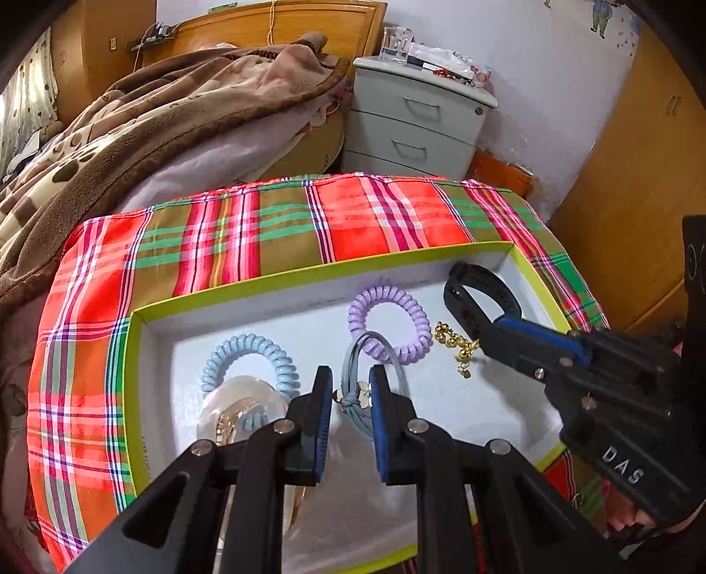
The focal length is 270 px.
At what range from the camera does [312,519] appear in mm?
103

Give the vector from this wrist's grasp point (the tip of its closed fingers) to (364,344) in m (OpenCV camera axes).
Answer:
(0.009, -0.011, 0.027)

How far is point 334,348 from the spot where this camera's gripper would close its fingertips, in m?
0.029

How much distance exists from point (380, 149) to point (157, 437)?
0.833 m

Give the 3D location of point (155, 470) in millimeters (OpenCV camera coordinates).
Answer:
(-98, 84, 92)

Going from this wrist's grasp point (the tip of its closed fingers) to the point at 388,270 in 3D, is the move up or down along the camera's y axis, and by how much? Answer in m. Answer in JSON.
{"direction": "up", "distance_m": 0.056}

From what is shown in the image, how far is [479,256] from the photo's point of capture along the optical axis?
18.8cm

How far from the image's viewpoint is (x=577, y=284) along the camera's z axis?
22.4 centimetres

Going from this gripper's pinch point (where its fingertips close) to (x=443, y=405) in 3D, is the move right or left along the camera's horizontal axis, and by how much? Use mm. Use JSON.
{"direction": "right", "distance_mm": 56}

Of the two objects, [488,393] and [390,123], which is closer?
[488,393]

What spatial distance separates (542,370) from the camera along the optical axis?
9.5cm

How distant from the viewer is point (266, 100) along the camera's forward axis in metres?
0.394

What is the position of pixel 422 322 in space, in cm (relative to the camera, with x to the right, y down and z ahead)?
(4.6, 1.2, 16.9)

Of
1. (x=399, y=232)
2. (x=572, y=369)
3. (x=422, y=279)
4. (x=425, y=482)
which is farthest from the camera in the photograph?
(x=399, y=232)

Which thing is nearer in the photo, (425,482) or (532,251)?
(425,482)

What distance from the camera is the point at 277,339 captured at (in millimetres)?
154

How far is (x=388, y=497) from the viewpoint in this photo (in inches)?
4.48

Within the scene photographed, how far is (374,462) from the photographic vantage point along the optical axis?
12.4cm

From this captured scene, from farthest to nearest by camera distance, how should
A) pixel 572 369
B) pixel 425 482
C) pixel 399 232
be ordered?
1. pixel 399 232
2. pixel 572 369
3. pixel 425 482

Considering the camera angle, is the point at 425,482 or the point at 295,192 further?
the point at 295,192

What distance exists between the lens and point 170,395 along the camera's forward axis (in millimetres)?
126

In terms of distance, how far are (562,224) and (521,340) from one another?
4.336 feet

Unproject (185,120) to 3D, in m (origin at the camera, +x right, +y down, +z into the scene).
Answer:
(-0.270, -0.302, 0.311)

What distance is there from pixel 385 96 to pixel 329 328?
0.721 m

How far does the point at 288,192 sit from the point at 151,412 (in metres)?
0.202

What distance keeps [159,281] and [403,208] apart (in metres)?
0.211

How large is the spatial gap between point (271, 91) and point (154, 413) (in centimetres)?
62.0
